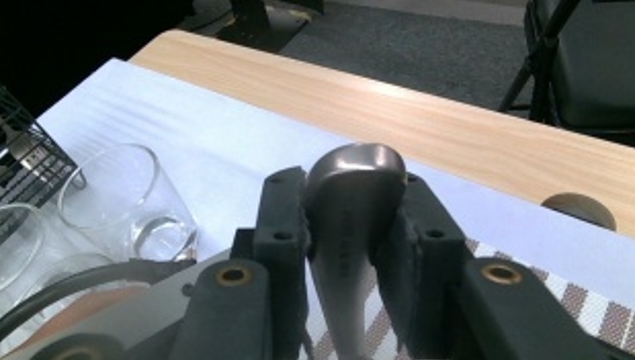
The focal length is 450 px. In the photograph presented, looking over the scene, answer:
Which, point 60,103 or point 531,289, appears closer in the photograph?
point 531,289

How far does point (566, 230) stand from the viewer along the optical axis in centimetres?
30.1

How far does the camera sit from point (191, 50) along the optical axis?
57.2 cm

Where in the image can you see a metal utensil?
(353, 203)

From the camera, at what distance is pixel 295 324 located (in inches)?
3.35

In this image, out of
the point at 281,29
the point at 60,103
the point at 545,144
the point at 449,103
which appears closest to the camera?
the point at 545,144

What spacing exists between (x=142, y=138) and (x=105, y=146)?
40mm

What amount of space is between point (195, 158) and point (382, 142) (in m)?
0.174

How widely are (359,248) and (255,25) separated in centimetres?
169.2

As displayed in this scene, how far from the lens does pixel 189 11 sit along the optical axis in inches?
64.68

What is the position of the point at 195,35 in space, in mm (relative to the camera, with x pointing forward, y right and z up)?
(594, -165, 195)

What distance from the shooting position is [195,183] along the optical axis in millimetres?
396

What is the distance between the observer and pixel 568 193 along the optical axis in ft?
1.117

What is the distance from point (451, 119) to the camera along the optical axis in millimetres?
409

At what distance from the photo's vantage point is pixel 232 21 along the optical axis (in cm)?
175.1

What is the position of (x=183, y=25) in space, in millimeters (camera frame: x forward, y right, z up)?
(1675, -513, 591)

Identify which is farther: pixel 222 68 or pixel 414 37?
pixel 414 37

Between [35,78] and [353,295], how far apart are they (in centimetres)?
141.2
